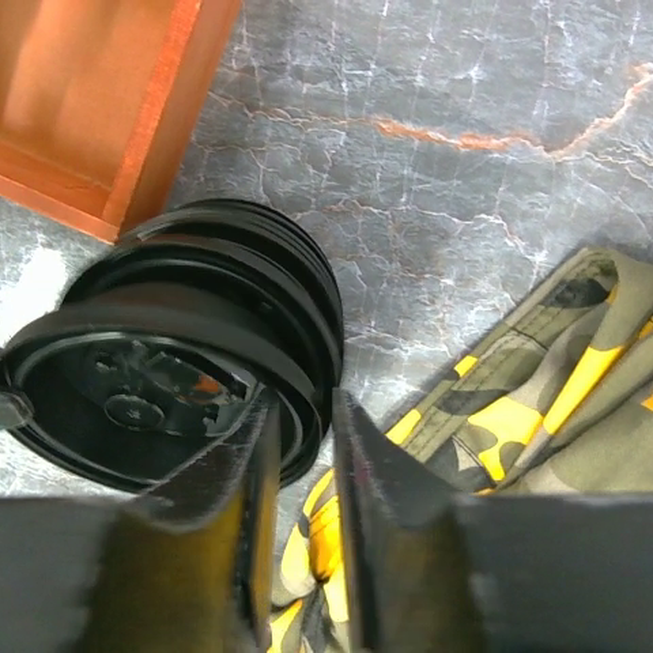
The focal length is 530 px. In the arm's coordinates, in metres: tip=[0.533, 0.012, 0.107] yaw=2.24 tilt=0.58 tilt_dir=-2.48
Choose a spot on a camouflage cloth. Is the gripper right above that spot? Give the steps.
Camouflage cloth: pixel (610, 387)
Going straight down, the gripper lands at: (306, 402)
Offset right in the picture ≈ 0.122 m
Offset up in the picture ≈ -0.021 m, after correcting for the viewing angle (in raw pixels, the point is above the landing spot)
Picture right, in the arm's axes = (cos(yaw), sin(yaw)) = (cos(2.24), sin(2.24)) = (-0.620, 0.784)
Picture up, in the arm's axes = (-sin(yaw), cos(yaw)) = (-0.784, -0.620)
Move = offset right × picture right + offset up × picture up = 0.122 × (-0.620, 0.784) + (-0.021) × (-0.784, -0.620) = (-0.059, 0.109) m
Goal = tip + move = (0.533, 0.012) + (-0.059, 0.109) = (0.474, 0.121) m
Length of the move = √((-0.059)² + 0.109²) = 0.124 m
Lined up (within 0.02 m)? 0.124 ≥ 0.02, so no
